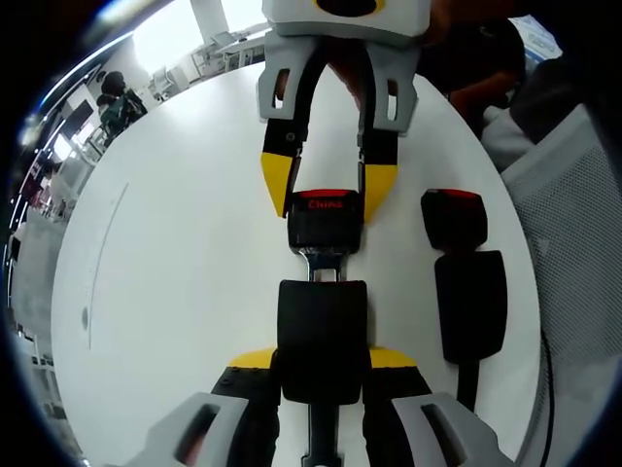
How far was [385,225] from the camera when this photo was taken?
15.5 cm

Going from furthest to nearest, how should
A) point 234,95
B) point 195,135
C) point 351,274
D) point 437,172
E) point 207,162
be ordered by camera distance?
point 234,95 > point 195,135 > point 207,162 > point 437,172 > point 351,274

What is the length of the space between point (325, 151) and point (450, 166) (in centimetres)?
13.5

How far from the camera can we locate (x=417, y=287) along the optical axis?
135 millimetres

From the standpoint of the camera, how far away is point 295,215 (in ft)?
0.444

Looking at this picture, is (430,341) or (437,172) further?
(437,172)

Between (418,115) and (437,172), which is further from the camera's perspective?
(418,115)

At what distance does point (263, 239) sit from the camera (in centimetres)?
15.9

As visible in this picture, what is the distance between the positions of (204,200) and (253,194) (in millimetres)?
56

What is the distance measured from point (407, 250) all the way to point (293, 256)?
86mm

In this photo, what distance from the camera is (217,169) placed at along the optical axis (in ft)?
0.649

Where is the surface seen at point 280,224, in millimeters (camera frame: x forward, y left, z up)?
(163, 33, 19)

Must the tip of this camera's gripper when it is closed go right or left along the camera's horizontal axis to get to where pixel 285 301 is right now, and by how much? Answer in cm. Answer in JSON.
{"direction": "left", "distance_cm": 2.3}

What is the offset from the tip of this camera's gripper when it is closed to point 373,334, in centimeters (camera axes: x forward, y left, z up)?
(1.1, -3.1, 0.1)

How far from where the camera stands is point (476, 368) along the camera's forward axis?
98 millimetres

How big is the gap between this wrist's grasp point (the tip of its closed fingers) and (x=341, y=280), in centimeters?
4.6

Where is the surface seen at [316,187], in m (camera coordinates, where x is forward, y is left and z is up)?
(0.174, 0.004, 0.053)

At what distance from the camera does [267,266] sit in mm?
151

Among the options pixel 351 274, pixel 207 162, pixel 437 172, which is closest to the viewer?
pixel 351 274

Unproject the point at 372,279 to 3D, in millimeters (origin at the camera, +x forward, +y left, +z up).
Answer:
(140, -36, -22)

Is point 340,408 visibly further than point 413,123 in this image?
No

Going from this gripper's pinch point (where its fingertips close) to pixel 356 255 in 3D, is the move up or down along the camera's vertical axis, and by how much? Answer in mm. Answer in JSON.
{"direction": "up", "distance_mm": 53}

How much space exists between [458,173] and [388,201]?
97 millimetres

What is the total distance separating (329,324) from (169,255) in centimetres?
16.9

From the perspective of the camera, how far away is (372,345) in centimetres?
12.3

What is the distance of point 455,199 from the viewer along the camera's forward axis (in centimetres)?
12.5

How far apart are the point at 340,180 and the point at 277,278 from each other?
100mm
